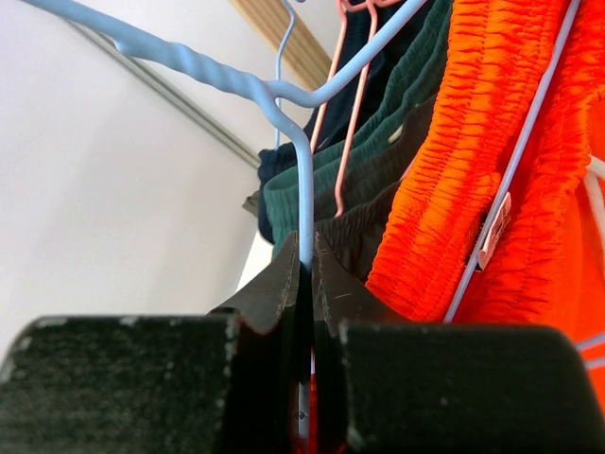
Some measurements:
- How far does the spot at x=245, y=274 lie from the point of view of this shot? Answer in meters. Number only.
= 1.03
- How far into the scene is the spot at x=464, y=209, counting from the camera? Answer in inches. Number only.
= 6
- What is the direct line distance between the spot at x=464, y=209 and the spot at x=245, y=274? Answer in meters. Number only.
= 0.92
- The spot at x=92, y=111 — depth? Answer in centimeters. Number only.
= 79
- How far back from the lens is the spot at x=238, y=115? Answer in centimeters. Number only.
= 81
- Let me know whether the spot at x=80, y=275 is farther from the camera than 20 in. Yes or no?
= yes
